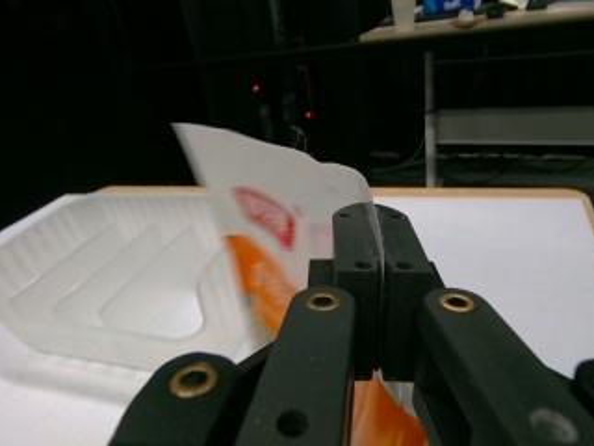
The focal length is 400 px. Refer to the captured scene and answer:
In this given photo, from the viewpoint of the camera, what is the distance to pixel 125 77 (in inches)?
58.74

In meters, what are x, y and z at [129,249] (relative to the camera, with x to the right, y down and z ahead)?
(-0.157, 0.025, 0.395)

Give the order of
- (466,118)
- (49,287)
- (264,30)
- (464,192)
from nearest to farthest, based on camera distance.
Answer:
(49,287), (464,192), (466,118), (264,30)

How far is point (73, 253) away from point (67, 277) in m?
0.024

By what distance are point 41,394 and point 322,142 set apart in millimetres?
1840

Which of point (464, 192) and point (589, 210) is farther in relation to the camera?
point (464, 192)

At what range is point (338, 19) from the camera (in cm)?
154.3

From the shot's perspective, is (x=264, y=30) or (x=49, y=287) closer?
(x=49, y=287)

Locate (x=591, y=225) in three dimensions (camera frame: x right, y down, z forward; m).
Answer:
(0.289, 0.003, 0.371)

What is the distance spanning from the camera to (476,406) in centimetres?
5.1

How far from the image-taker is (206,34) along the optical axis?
1.525 meters

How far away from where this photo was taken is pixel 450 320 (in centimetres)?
6.4

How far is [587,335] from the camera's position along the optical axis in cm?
27.0

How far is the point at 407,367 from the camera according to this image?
0.080 m

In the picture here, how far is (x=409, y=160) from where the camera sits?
2071 millimetres

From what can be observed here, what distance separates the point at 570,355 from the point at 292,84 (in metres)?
1.981

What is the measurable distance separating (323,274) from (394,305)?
0.020m
